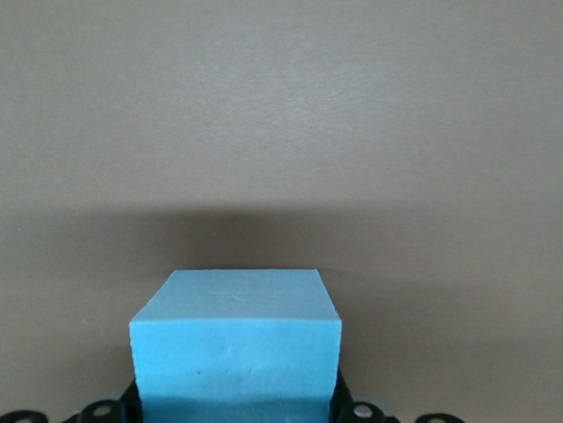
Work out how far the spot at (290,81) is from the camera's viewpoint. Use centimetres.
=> about 15.5 cm
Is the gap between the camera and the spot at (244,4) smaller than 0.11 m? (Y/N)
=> N
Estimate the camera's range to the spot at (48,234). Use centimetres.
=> about 15.8 cm
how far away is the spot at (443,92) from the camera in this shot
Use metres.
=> about 0.159 m
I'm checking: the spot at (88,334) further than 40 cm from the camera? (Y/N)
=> N
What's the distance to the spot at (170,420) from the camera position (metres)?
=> about 0.121 m
